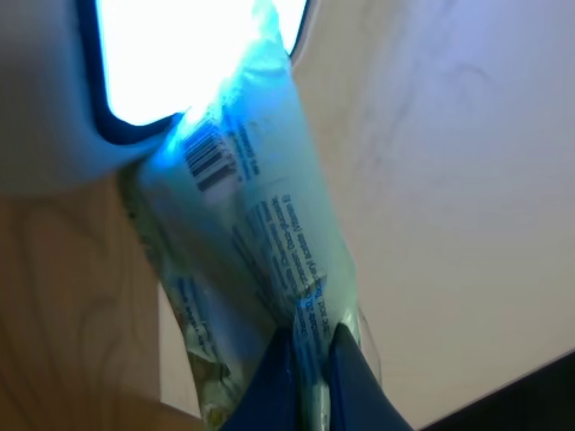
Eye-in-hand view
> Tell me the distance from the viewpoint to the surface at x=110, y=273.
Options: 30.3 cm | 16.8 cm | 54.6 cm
30.3 cm
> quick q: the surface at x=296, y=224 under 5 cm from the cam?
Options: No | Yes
No
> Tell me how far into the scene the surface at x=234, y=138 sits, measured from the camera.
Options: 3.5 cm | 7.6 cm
7.6 cm
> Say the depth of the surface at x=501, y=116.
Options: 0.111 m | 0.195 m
0.195 m
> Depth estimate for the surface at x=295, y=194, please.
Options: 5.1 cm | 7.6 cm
7.6 cm
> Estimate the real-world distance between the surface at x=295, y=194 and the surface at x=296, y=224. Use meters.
0.006 m
